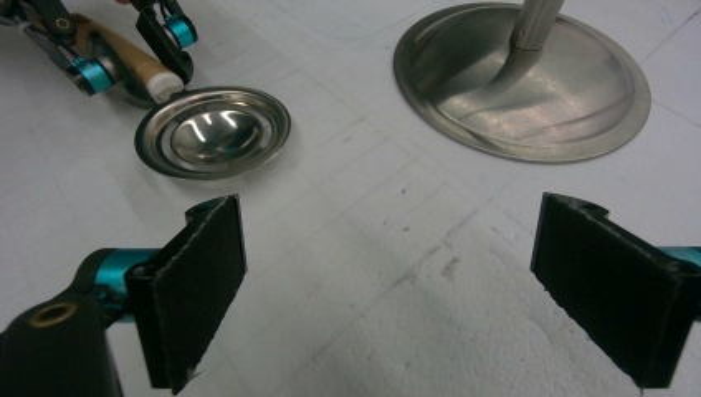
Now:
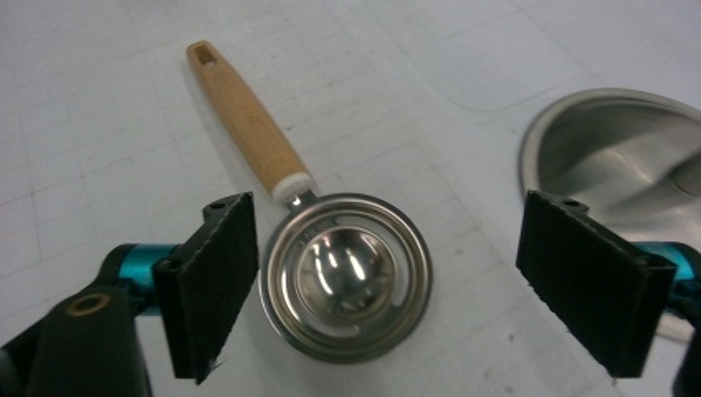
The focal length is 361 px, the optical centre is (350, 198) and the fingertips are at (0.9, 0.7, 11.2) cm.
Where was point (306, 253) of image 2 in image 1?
[181, 127]
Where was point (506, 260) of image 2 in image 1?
[392, 137]
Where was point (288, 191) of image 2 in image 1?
[161, 87]
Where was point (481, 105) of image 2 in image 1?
[356, 34]
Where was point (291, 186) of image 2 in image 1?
[162, 82]
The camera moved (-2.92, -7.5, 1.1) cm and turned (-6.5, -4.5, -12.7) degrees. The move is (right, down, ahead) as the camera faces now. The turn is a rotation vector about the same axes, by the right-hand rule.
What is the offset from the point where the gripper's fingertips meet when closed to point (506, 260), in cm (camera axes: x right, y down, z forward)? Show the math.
Same point in image 1: (392, 137)
Lens distortion: small
Corrected for the turn = (392, 137) rotated by (6.5, 4.5, 12.7) degrees = (440, 108)
Disparity in y = 108 - 260 = -152 px
Pixels from centre = 108 - 198 = -90 px
Depth = (focal length * move down - pixels from centre * move ahead) / disparity = (361 * (-7.5) - (-90) * 1.1) / (-152) = (-2707.5 - (-99)) / (-152) = -2608.5 / (-152) = 17.2 cm
Right of the camera = (x - centre x) * depth / focal length = (506 - 350) * 17.2 / 361 = 7.4 cm
Down from the camera = (y - centre y) * depth / focal length = (260 - 198) * 17.2 / 361 = 3.0 cm
Offset = (right, down, depth) - fingertips = (7.4, 3.0, 17.2) - (0.9, 0.7, 11.2) = (6.5, 2.3, 6.0) cm
Is that point where the fingertips would close? no
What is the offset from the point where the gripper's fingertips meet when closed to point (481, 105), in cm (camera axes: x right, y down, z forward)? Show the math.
Same point in image 1: (356, 34)
Lens distortion: small
Corrected for the turn = (356, 34) rotated by (6.5, 4.5, 12.7) degrees = (429, -11)
Disparity in y = -11 - 105 = -116 px
Pixels from centre = -11 - 198 = -209 px
Depth = (focal length * move down - pixels from centre * move ahead) / disparity = (361 * (-7.5) - (-209) * 1.1) / (-116) = (-2707.5 - (-229.9)) / (-116) = -2477.6 / (-116) = 21.4 cm
Right of the camera ~ 7.9 cm
Down from the camera ~ -5.6 cm
Offset = (right, down, depth) - fingertips = (7.9, -5.6, 21.4) - (0.9, 0.7, 11.2) = (7.0, -6.3, 10.2) cm
Is that point where the fingertips would close? no
